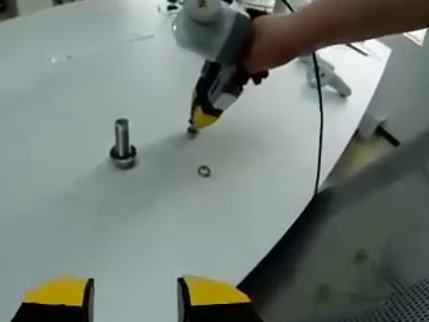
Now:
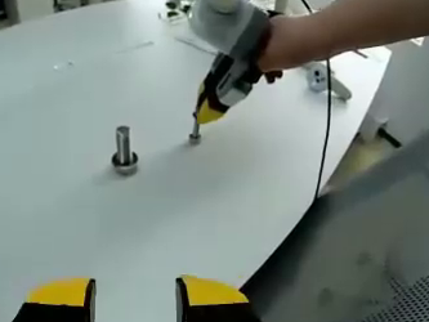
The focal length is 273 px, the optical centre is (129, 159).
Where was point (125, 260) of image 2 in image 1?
[123, 255]
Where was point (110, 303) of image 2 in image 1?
[109, 300]
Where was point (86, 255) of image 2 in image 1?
[84, 251]
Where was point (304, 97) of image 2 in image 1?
[303, 94]
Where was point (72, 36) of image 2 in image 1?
[71, 29]
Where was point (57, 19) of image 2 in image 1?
[55, 13]
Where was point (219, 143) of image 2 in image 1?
[217, 138]
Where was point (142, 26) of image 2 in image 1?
[141, 19]
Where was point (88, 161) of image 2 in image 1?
[85, 155]
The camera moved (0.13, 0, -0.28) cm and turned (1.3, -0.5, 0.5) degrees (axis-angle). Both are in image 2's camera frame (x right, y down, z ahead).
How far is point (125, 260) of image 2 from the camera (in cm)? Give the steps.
In image 1: (123, 255)
Lens distortion: too large to triangulate
Estimated depth ≈ 28.9 cm
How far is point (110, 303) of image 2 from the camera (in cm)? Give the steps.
In image 1: (109, 300)
Lens distortion: too large to triangulate
Estimated depth ≈ 25.4 cm
